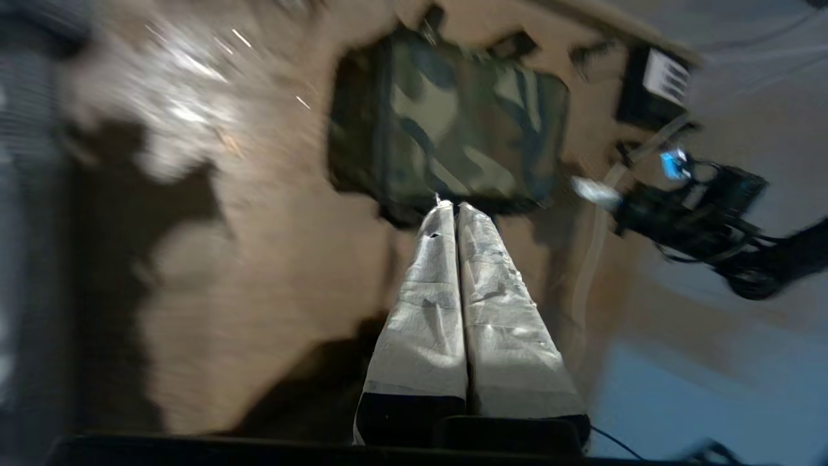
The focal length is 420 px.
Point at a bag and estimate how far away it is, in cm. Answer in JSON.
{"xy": [449, 117], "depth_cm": 54.9}
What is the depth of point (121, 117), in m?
0.511
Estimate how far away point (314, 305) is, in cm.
68.3
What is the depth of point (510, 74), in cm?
58.0
